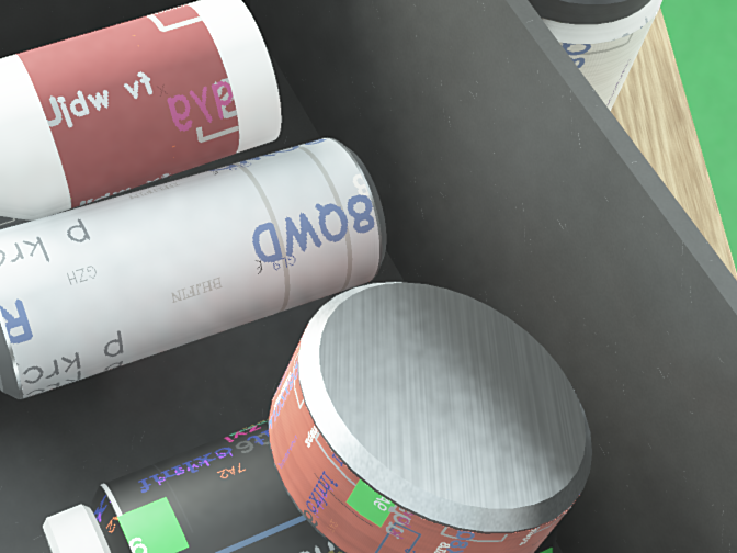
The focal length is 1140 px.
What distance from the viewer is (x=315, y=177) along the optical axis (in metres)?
0.375

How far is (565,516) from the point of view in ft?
1.340

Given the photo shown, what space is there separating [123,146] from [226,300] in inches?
2.29

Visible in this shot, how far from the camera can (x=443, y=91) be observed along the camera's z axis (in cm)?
38.5

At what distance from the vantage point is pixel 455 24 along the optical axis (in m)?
0.362

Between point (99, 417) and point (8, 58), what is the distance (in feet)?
0.465

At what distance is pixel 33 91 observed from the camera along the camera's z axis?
13.40 inches

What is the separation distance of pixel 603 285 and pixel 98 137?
159mm

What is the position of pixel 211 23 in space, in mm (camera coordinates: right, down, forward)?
(-50, -81, 361)

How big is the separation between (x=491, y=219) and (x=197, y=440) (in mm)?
139

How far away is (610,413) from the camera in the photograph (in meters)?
0.355

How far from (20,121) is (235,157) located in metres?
0.166

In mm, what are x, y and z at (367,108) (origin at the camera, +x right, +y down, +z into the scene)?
(0, -66, 449)

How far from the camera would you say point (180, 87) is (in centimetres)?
35.3

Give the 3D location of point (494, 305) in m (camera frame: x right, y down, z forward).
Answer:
(0.044, 0.010, 0.405)

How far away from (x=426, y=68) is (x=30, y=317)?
0.157 metres

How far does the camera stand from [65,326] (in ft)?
1.113

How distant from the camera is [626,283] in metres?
0.323
